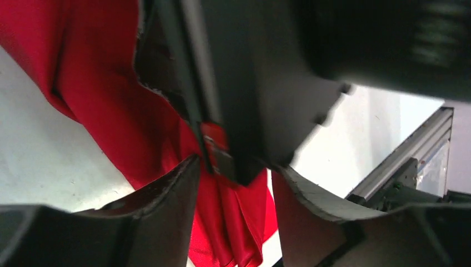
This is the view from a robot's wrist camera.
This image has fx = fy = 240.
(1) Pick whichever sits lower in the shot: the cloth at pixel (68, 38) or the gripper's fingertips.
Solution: The gripper's fingertips.
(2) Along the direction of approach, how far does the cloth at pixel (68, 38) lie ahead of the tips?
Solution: Approximately 3.7 cm.
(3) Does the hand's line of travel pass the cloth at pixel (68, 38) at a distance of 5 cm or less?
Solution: Nope.
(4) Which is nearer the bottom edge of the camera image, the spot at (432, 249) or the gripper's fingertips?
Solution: The spot at (432, 249).
